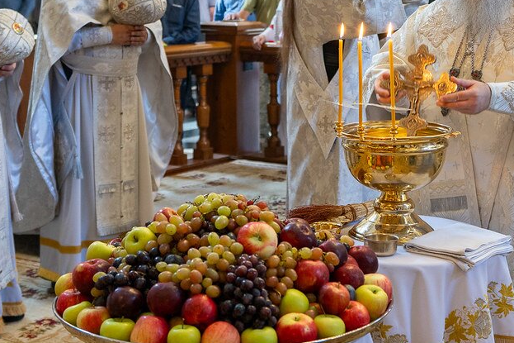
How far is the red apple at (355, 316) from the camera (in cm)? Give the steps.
Edge pixels: (350, 301), (361, 328)
True size: about 6.3 cm
Apparent size = sqrt((361 - 350)^2 + (328 - 301)^2) = 29 px
Focal length: about 1000 px
Depth = focal length * true size / apparent size = 1000 * 6.3 / 29 = 217.2 cm
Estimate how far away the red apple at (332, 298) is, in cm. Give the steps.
Edge pixels: (334, 282), (334, 315)
True size: about 7.3 cm
Apparent size = 315 - 282 = 33 px
Depth = focal length * true size / apparent size = 1000 * 7.3 / 33 = 221.2 cm
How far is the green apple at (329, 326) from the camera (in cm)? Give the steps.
Edge pixels: (315, 325), (345, 325)
True size: about 6.3 cm
Apparent size = 345 - 315 = 30 px
Depth = focal length * true size / apparent size = 1000 * 6.3 / 30 = 210.0 cm
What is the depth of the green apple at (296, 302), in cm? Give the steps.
Edge pixels: (280, 303), (309, 303)
True size: about 6.5 cm
Apparent size = 309 - 280 = 29 px
Depth = focal length * true size / apparent size = 1000 * 6.5 / 29 = 224.1 cm
